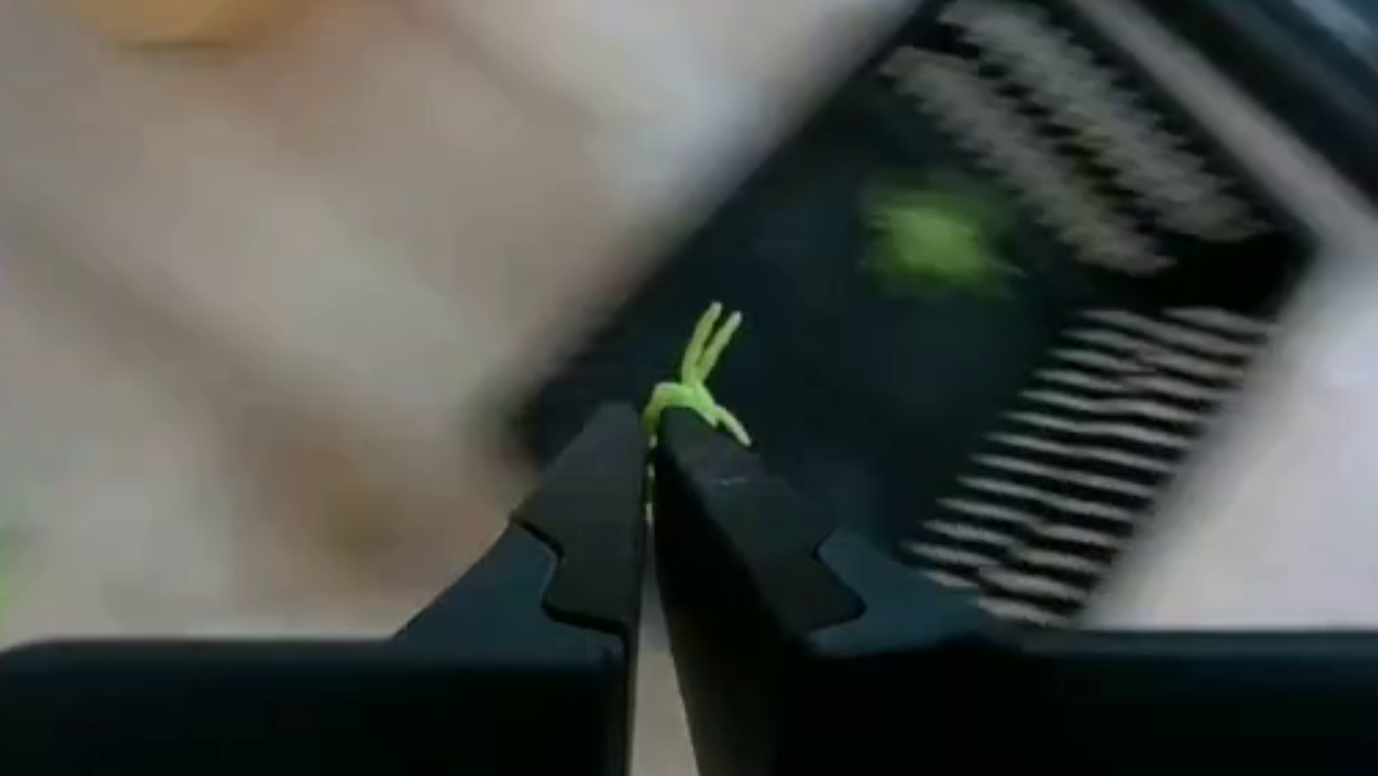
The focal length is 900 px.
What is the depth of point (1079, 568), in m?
0.182
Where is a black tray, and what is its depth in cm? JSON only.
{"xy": [983, 405], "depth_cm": 22.3}
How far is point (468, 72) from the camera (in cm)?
22.2
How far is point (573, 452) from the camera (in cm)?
9.1
